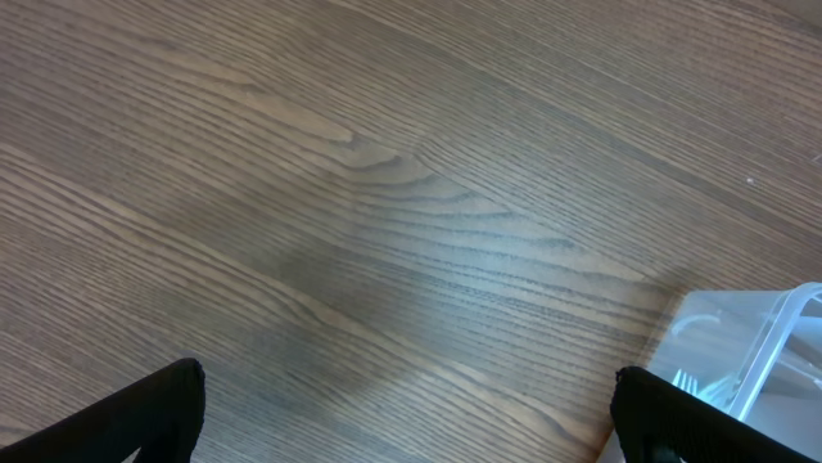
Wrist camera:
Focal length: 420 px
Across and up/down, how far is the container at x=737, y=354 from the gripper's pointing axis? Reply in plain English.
The gripper should go 18.9 cm right and 9.6 cm down.
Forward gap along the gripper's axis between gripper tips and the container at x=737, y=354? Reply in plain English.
Approximately 11.3 cm.
